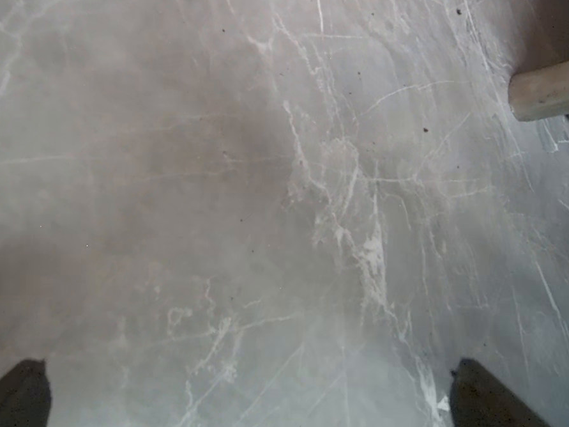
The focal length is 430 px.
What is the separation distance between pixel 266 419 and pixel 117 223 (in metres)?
0.082

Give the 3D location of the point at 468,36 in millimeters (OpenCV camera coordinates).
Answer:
(96, -88, 223)

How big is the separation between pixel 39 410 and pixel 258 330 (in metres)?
0.075

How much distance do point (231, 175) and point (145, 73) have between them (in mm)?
44

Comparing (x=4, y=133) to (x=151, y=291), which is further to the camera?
(x=151, y=291)

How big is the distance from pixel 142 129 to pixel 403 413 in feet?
0.486

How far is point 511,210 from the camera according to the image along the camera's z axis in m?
0.236

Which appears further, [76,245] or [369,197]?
[369,197]

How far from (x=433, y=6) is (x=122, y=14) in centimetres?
15.5

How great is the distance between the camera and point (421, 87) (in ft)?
0.668

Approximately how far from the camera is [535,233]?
0.246 meters

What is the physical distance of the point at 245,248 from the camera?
0.155m

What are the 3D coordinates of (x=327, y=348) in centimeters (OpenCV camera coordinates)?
(1.5, 4.5, 17.3)

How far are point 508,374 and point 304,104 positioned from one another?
0.521ft

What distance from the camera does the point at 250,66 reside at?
0.156 metres

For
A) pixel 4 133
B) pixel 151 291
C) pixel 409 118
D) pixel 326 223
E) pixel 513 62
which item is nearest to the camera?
pixel 4 133

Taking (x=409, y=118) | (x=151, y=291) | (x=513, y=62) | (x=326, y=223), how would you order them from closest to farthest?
(x=151, y=291)
(x=326, y=223)
(x=409, y=118)
(x=513, y=62)

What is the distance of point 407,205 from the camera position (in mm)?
197

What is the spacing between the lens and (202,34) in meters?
0.146

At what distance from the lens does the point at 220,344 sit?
0.495 feet

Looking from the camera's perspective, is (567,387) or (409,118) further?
(567,387)

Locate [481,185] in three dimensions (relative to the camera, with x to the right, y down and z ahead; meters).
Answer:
(0.098, -0.015, 0.224)

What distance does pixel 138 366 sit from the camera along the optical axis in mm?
137
